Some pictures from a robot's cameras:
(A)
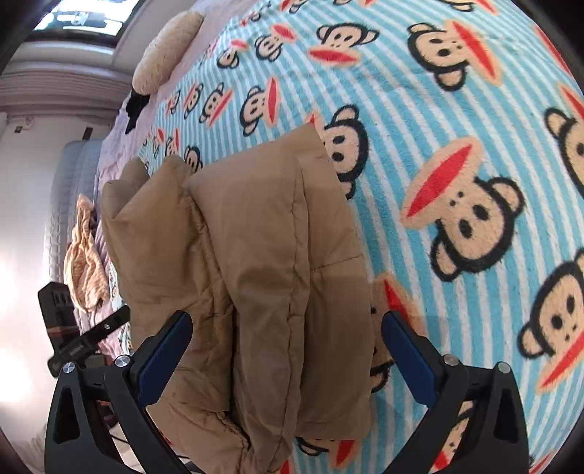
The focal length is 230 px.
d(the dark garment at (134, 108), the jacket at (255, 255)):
111 centimeters
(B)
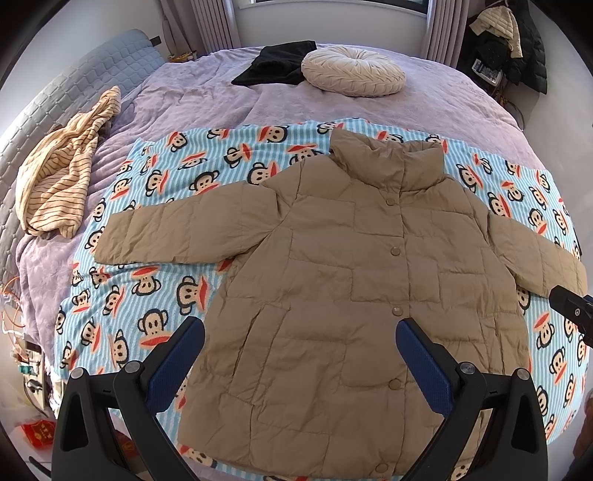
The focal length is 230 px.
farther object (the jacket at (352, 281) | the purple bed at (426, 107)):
the purple bed
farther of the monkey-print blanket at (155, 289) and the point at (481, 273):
the monkey-print blanket at (155, 289)
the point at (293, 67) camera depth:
67 centimeters
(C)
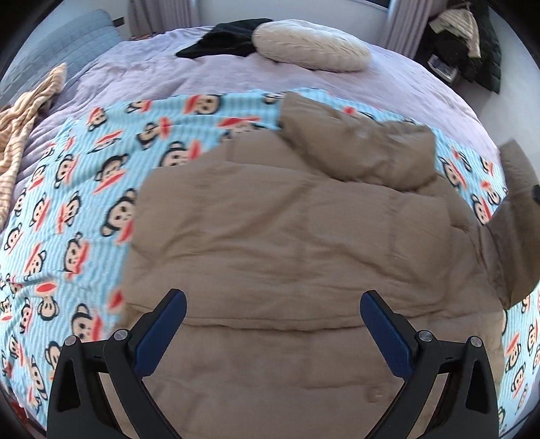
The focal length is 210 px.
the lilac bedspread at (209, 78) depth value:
40 centimeters
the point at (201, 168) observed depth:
21 centimeters
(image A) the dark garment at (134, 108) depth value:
69 centimeters
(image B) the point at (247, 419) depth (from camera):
24 centimeters
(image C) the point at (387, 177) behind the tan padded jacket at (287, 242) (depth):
4 centimeters
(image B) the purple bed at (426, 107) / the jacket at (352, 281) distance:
66 centimeters
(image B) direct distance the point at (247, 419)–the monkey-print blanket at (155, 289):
29 centimeters
